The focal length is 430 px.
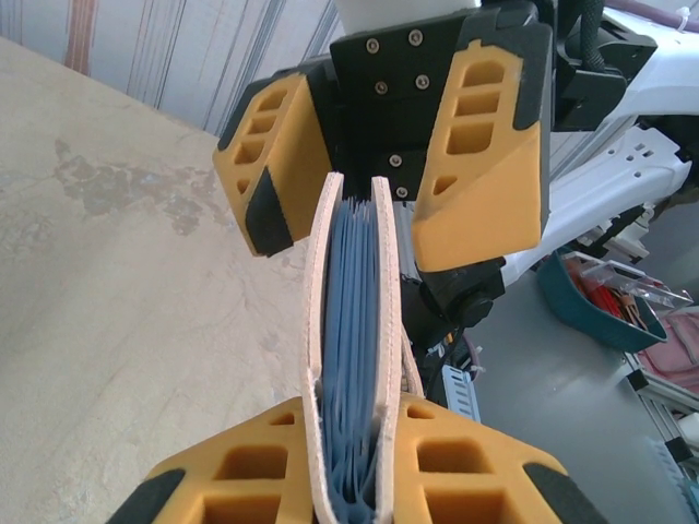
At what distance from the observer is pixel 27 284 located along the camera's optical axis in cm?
33.3

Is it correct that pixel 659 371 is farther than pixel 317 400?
Yes

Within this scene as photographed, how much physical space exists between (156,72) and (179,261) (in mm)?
358

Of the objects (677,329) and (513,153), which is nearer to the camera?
(513,153)

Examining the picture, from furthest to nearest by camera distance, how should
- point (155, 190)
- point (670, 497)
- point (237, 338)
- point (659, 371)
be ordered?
1. point (659, 371)
2. point (670, 497)
3. point (155, 190)
4. point (237, 338)

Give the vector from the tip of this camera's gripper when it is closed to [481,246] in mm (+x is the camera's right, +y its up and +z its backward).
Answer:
(33, 37, -11)

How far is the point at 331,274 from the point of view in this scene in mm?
75

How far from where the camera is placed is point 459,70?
0.118m

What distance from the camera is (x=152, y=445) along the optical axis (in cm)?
29.8

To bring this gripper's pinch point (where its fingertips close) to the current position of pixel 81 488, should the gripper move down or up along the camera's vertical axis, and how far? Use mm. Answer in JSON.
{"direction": "down", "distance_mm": 109}

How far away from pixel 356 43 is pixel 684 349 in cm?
145.1

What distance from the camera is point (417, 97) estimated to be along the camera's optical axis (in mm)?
156

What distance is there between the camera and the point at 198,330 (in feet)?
1.249

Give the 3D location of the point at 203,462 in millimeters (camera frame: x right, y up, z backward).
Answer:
(-22, -31, -65)

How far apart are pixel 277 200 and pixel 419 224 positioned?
0.172ft

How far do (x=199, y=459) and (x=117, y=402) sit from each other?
0.289 metres

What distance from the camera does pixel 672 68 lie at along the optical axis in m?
0.283

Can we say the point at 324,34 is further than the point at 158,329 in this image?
Yes

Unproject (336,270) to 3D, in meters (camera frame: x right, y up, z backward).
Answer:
(-0.001, -0.002, -0.075)

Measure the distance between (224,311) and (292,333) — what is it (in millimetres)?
71

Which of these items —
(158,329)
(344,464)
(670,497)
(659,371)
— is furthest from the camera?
(659,371)

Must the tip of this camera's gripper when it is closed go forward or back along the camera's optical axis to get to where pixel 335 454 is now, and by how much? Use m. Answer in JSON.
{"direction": "back", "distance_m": 0.032}

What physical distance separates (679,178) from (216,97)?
0.590 m

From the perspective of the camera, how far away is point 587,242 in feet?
3.149

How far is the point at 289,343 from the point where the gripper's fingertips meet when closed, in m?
0.336

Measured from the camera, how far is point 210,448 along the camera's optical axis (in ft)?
0.228

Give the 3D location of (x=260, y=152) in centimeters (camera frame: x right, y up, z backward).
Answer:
(-2.7, 3.4, -13.7)
